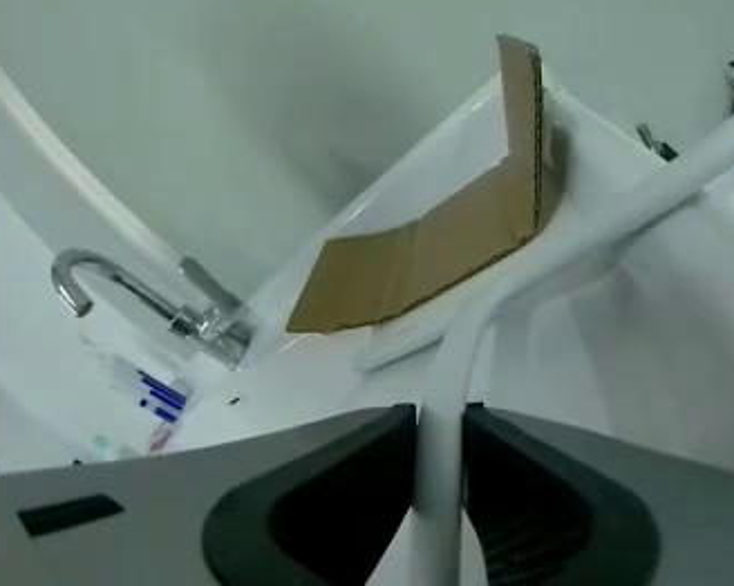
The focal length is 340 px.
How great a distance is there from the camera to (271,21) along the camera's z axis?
0.401 meters

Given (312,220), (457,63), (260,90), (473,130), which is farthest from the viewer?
(312,220)

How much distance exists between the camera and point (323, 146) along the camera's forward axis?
1.707 feet

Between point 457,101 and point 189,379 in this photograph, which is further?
point 189,379

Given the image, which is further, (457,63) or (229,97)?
(229,97)

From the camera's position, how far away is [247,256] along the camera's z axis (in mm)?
717

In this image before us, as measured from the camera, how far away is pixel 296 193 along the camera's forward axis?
0.590 meters

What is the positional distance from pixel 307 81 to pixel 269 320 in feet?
1.163

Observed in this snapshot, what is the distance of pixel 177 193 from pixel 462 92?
1.885 ft

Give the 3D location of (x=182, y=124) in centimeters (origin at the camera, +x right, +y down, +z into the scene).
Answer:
(-34.2, -28.5, 54.1)

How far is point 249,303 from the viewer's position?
0.490 metres

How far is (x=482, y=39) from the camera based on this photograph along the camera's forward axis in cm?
35.7

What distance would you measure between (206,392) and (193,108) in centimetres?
47.9

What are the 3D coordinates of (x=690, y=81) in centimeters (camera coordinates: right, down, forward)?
(47.9, -30.7, 29.8)

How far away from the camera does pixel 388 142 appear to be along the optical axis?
1.616ft

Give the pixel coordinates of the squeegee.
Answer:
(448,383)

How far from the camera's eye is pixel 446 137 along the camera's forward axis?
27.2 cm

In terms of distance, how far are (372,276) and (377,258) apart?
2.3 cm
